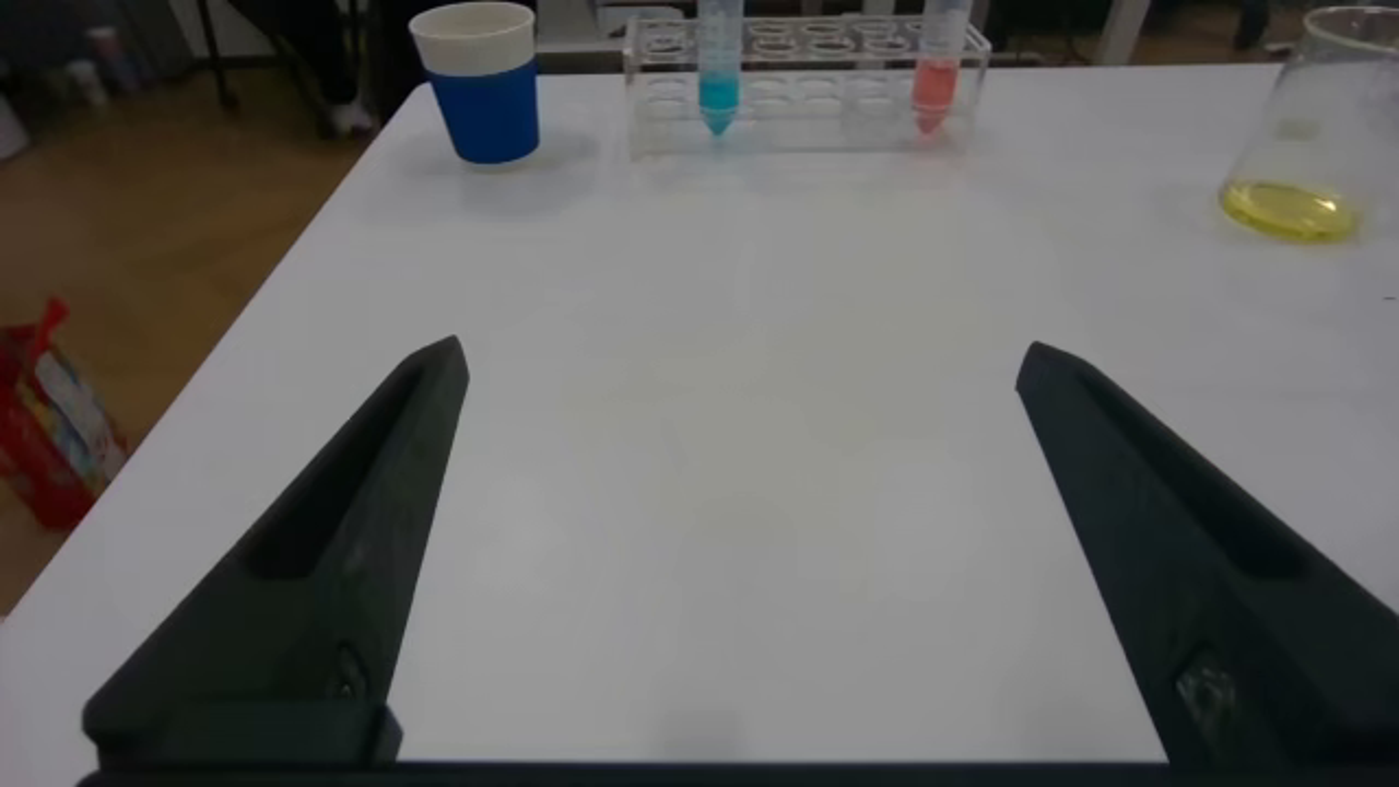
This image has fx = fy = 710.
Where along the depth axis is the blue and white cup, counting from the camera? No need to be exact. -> 0.43 meters
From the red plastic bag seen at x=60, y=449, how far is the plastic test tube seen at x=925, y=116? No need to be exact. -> 1.27 meters
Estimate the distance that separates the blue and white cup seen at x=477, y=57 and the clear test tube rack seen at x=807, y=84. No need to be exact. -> 0.25 meters
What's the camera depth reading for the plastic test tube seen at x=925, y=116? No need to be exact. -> 0.48 meters
